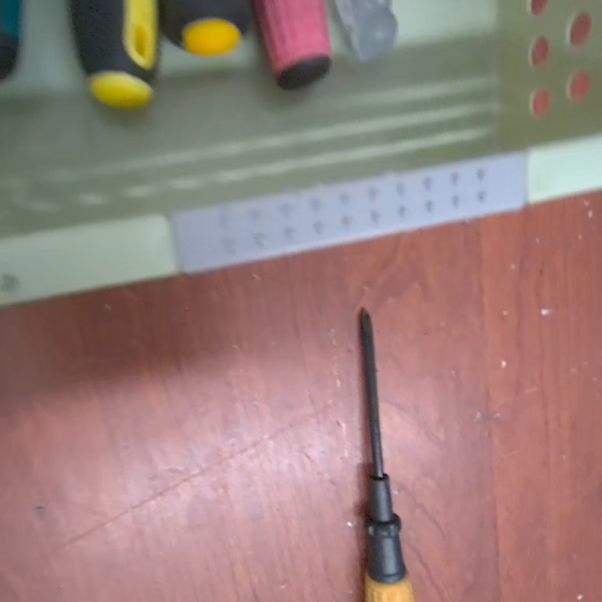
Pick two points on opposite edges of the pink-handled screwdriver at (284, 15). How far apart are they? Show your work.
Physical size ≈ 2.2 cm
Edge pixels: (258, 18), (325, 11)
Size in pixels = √((325 − 258)² + (18 − 11)²) = 67 px
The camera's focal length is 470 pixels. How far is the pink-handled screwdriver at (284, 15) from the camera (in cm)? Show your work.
Depth = focal length × physical size ÷ size in pixels = 470 × 2.2 ÷ 67 = 15.4 cm
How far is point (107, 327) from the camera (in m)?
0.18
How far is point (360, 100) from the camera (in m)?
0.17
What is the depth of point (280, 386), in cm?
19.3
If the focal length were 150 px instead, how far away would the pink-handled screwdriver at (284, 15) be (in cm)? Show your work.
Depth = focal length × physical size ÷ size in pixels = 150 × 2.2 ÷ 67 = 4.9 cm
